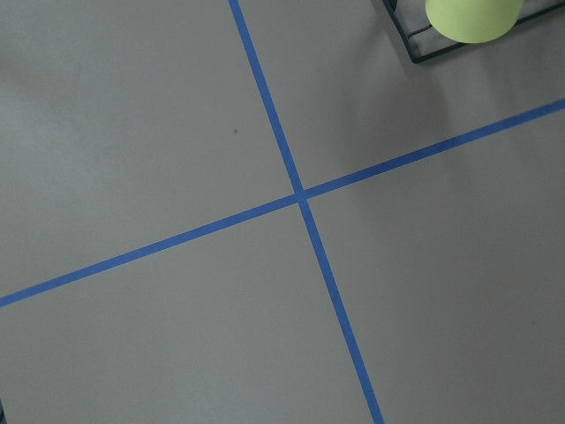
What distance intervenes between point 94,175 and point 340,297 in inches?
12.08

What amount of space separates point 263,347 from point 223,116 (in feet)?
0.834

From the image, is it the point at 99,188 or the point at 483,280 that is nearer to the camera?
the point at 483,280

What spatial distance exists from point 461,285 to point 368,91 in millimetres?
222

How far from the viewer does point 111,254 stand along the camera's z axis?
1.509 feet

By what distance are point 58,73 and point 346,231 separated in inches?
14.90

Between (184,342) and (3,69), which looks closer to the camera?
(184,342)

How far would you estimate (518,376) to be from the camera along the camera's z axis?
405 millimetres

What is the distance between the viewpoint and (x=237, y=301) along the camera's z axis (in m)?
0.441

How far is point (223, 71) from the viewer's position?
454 mm

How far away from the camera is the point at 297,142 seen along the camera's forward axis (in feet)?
1.445

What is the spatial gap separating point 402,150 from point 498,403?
271mm

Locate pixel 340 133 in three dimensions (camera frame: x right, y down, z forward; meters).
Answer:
(0.061, -0.085, 0.436)

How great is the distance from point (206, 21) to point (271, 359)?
37.8cm

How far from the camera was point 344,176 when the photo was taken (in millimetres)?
433

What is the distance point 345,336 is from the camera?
0.426m

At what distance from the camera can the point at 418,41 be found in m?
0.428

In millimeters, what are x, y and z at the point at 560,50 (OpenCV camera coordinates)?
(282, -165, 413)

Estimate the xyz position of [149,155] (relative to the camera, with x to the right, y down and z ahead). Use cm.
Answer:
(-14.9, -6.6, 46.0)

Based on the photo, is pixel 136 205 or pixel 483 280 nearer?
pixel 483 280

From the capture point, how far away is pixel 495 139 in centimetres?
41.7
